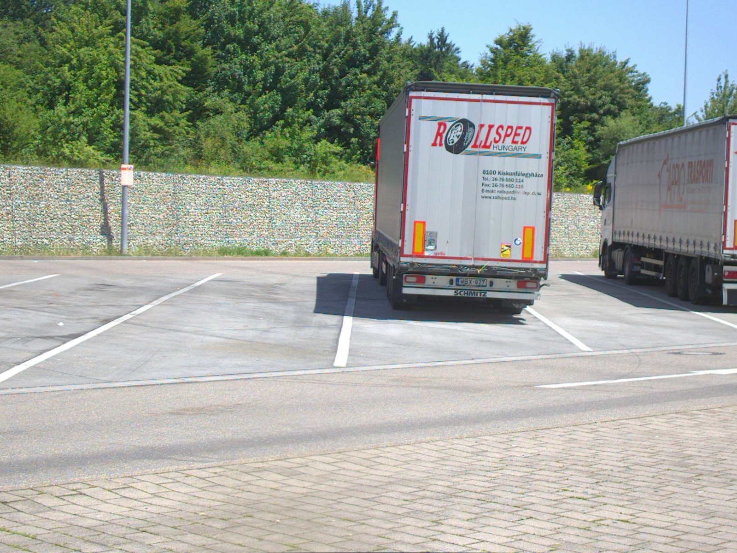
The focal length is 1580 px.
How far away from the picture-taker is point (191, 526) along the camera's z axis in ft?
25.2

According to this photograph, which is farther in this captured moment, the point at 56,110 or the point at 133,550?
the point at 56,110

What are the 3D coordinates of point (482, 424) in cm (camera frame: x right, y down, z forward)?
(93, 119, 1281)

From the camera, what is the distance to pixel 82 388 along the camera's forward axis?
52.7 feet

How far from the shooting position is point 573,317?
28663 millimetres

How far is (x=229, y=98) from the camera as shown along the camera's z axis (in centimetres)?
5562

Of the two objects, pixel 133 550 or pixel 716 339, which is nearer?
pixel 133 550

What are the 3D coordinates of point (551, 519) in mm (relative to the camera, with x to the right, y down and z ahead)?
(930, 1226, 8031)

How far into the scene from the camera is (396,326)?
986 inches

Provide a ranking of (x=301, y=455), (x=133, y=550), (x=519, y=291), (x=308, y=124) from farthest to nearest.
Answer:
(x=308, y=124)
(x=519, y=291)
(x=301, y=455)
(x=133, y=550)

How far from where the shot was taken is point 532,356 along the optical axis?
21234mm

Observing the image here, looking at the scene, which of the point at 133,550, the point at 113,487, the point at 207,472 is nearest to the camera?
the point at 133,550

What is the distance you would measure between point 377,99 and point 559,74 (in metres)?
14.4

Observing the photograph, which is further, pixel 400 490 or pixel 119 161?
pixel 119 161

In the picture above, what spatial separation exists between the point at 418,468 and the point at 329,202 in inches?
1784

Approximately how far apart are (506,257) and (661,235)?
47.0ft

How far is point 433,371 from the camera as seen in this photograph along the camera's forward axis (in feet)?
61.0

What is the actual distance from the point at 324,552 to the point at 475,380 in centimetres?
1020

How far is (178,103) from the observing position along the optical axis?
53.1 meters

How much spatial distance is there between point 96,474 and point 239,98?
4529cm

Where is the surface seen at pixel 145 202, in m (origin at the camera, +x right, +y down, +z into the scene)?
(-6.93, -2.29, 49.18)

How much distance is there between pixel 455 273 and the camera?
28061 mm

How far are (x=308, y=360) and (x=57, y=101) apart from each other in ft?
113
